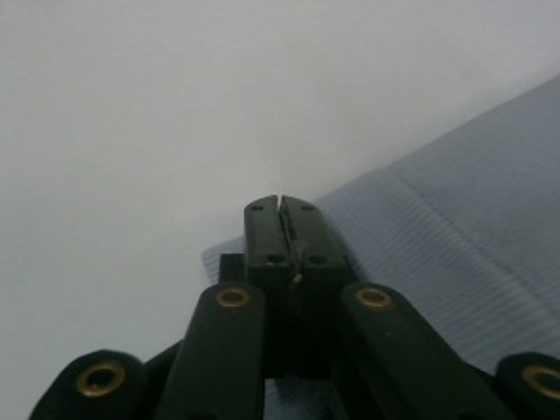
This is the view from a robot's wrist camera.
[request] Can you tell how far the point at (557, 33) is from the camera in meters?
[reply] The camera sees the point at (557, 33) at a depth of 0.143 m.
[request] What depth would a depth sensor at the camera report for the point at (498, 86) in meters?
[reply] The point at (498, 86) is at a depth of 0.136 m.
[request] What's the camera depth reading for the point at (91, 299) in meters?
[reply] The distance between the lens and the point at (91, 299) is 0.116 m.
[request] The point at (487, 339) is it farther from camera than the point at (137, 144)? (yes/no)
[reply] no
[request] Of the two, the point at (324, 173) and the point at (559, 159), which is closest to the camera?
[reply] Weighing the point at (324, 173) against the point at (559, 159) for camera distance, the nearer is the point at (559, 159).
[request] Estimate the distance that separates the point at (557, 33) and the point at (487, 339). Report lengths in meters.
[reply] Going straight from the point at (557, 33) to the point at (487, 339) covers 0.114 m.
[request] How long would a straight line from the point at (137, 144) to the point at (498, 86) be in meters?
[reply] A straight line from the point at (137, 144) to the point at (498, 86) would be 0.119 m long.
